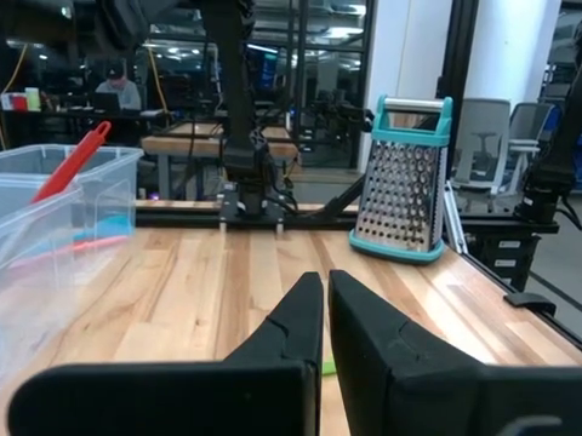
- Do you think point <164, 310> or point <383, 41> is closer to the camera?
- point <164, 310>
- How far off is point <383, 41> from point <500, 336>?
- 179.3 in
- How far does point <500, 336> lie from the point of view of this shot?
- 17.6 in
- In terms of depth, which comes first from the camera: point <203, 273> or point <200, 144>?
- point <203, 273>
- Distance of point <411, 53> from the lens?
- 173.6 in
- Estimate the distance from the camera to point <51, 298>.
- 16.5 in
